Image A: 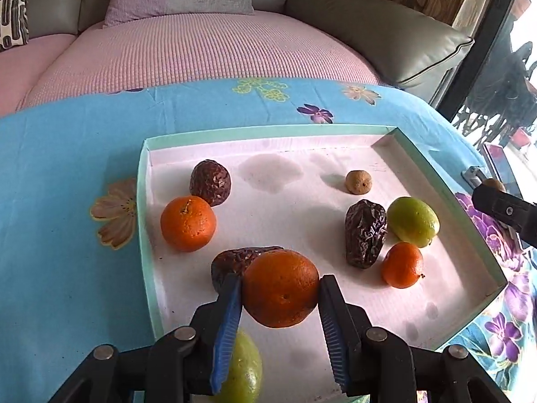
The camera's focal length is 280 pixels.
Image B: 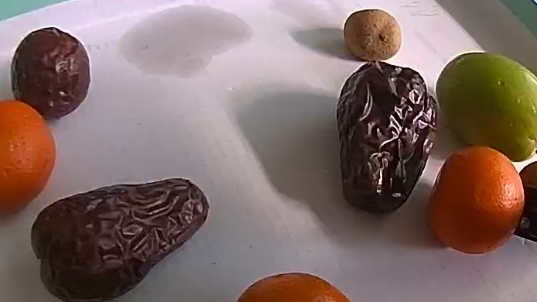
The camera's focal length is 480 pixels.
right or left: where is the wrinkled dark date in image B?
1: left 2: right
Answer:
1
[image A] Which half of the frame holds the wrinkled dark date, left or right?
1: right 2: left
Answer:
1
